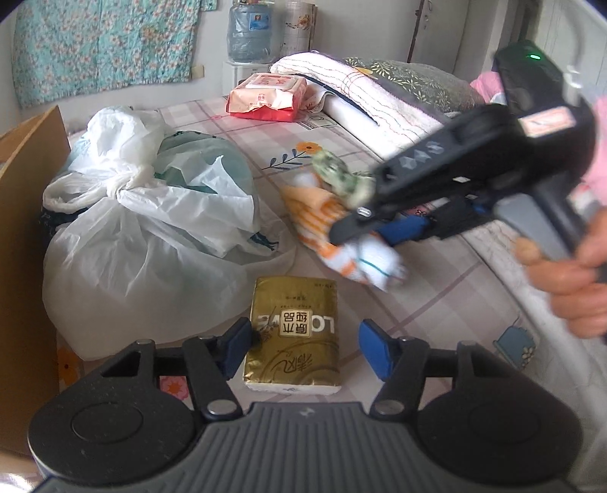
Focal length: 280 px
How much more remote from the camera is the red-and-white pack at (265, 96) than the checked bedsheet at (436, 303), in mm?
The red-and-white pack at (265, 96) is 179 mm farther back.

Which is further off, the gold tissue pack at (294, 334) or the pillow at (379, 94)?
The more distant is the pillow.

Find the difference in distance from the camera, the towel at (323, 212) versus point (255, 399). I need it in mm.
Approximately 53 mm.

Estimate the distance between the camera and point (77, 292). I need it in mm.
120 mm, roughly.

I'm trying to tell which is farther from the camera, point (398, 39) or point (151, 51).
Farther: point (398, 39)

